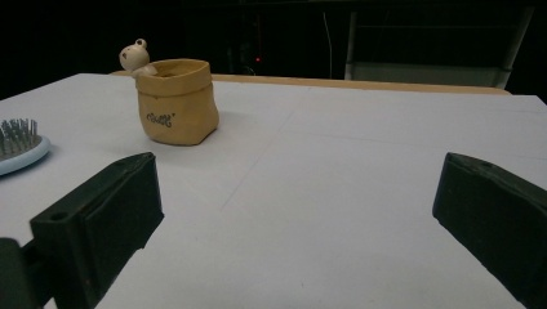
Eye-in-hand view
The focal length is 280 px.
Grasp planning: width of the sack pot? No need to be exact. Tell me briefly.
Just about 77 mm.

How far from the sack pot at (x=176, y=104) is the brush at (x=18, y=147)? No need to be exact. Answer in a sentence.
They're about 166 mm apart.

